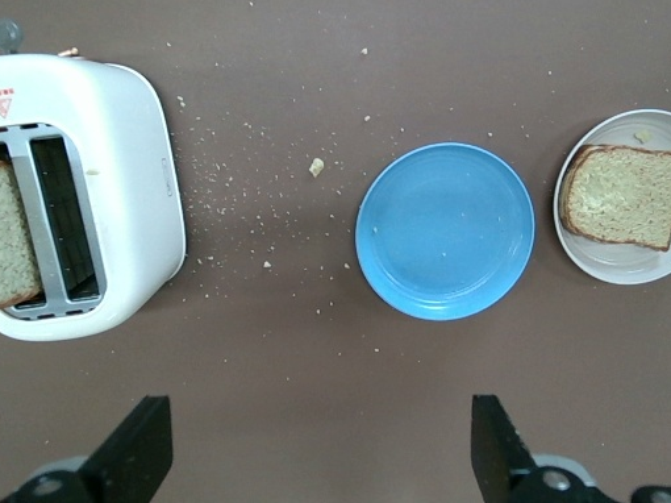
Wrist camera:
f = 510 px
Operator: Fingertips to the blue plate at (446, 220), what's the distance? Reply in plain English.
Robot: I'd put it at 42.5 cm.
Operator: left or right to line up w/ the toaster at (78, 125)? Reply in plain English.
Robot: My answer: left.
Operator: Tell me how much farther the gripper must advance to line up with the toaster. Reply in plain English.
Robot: 21.8 cm ahead.
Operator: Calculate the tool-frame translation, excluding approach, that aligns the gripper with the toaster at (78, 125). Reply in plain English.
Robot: The gripper should go 19.4 cm to the left and 10.8 cm up.
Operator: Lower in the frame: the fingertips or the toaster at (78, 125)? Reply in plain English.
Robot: The fingertips are lower in the frame.
